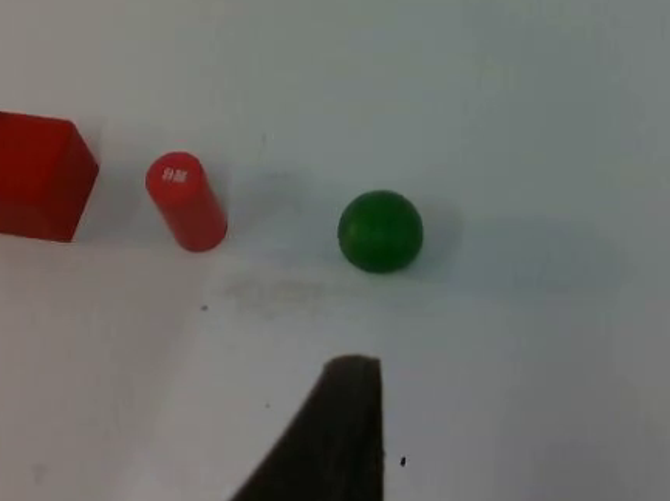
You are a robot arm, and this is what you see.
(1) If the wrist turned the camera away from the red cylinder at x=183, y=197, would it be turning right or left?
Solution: Right
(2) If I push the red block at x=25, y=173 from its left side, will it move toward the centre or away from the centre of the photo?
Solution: Toward the centre
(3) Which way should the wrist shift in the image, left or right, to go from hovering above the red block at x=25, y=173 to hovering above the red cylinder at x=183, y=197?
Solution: Right
